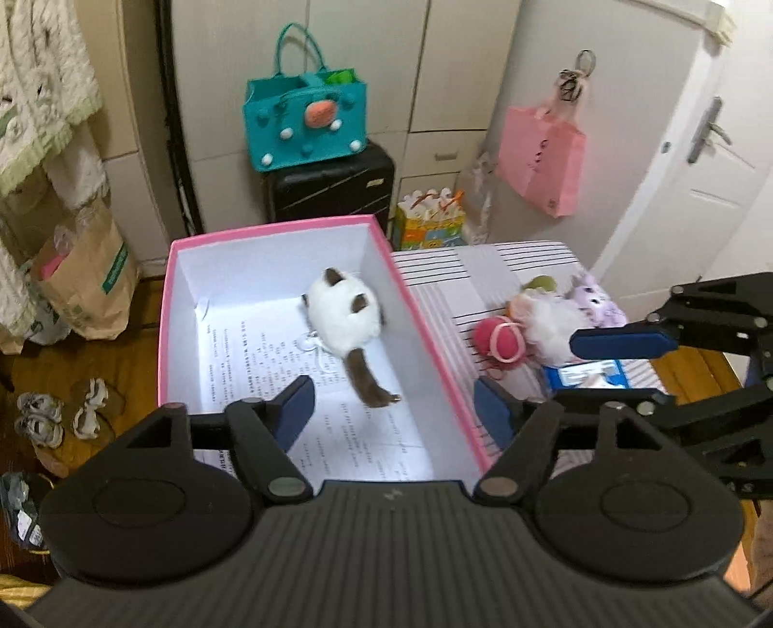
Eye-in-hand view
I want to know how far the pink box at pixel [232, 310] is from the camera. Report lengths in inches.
14.6 in
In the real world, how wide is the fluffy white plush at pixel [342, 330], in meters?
0.065 m
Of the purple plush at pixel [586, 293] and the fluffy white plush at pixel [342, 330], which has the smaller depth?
The fluffy white plush
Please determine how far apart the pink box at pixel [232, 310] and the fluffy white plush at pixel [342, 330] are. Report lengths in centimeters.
13.7 cm
